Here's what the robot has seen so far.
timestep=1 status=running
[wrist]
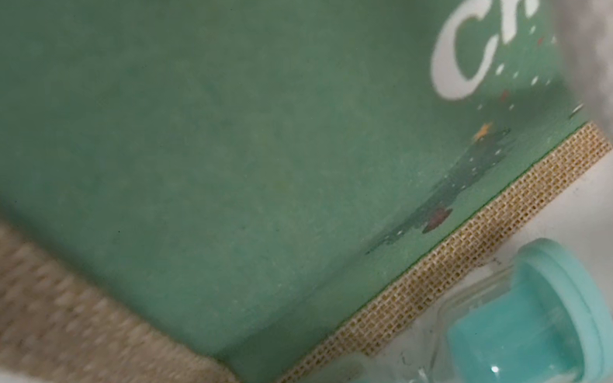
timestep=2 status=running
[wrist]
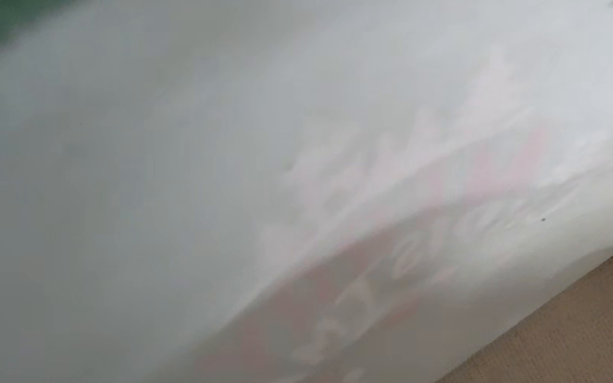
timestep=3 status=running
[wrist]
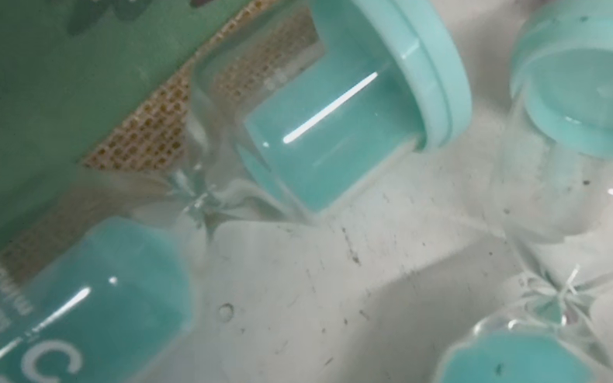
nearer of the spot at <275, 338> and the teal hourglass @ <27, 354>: the teal hourglass @ <27, 354>
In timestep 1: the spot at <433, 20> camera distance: 0.06 metres
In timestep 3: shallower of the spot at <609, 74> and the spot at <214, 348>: the spot at <609, 74>
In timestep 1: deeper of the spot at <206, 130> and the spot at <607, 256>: the spot at <607, 256>
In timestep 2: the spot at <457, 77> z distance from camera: 0.06 metres
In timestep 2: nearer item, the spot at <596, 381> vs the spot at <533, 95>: the spot at <533, 95>
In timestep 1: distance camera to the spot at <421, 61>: 0.07 metres
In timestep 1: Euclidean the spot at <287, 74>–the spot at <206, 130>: 0.01 metres
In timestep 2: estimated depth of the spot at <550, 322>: 0.23 metres
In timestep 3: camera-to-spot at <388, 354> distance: 0.12 metres
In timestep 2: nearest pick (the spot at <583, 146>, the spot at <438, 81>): the spot at <438, 81>
